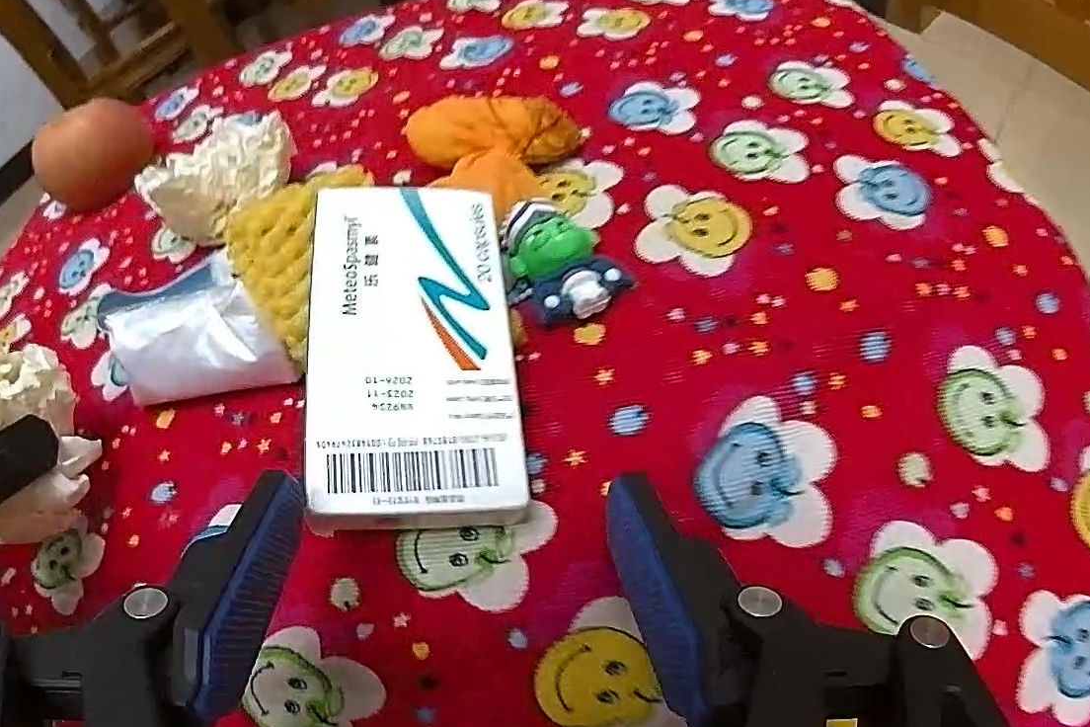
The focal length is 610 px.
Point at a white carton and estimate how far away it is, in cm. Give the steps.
Location: (415, 421)
Endpoints: (308, 359), (513, 356)
Apparent size = sqrt((513 - 308)^2 + (359 - 356)^2) = 205 px
Real size ≈ 4.8 cm
Depth = focal length * real size / apparent size = 610 * 4.8 / 205 = 14.3 cm
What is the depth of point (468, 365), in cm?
14.2
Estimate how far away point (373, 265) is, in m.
0.153
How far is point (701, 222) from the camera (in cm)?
18.4
